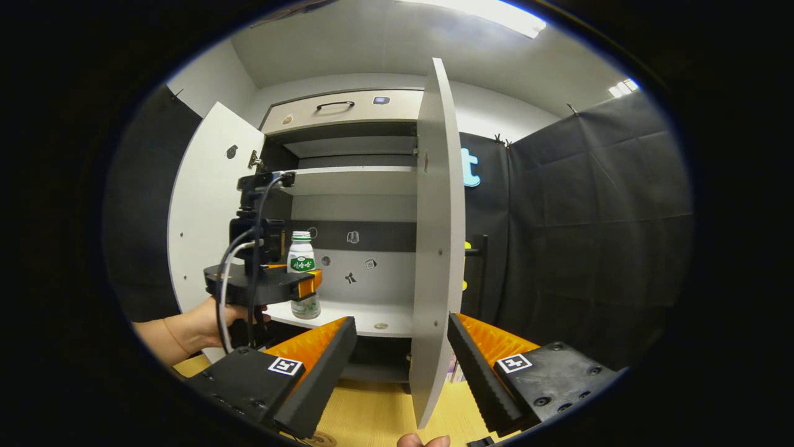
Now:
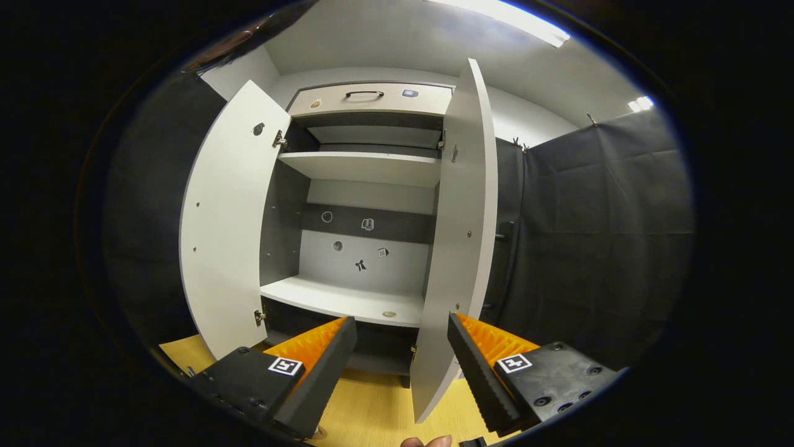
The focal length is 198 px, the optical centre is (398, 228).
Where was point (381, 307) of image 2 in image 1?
[373, 318]
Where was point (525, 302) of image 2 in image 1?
[522, 299]
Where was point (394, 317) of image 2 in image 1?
[386, 329]
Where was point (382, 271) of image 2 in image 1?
[371, 283]
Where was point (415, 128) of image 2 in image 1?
[391, 135]
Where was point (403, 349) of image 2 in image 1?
[399, 358]
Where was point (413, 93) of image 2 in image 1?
[384, 100]
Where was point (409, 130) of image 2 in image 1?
[384, 138]
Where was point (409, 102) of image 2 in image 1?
[380, 109]
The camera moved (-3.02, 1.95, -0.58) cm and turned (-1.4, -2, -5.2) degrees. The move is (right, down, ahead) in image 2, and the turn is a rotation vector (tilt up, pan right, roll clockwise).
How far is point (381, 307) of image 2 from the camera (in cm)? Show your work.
Same point in image 1: (373, 318)
Lens distortion: too large to triangulate
Depth ≈ 54.3 cm
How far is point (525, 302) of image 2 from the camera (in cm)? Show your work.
Same point in image 1: (522, 299)
Lens distortion: too large to triangulate
Depth ≈ 84.1 cm
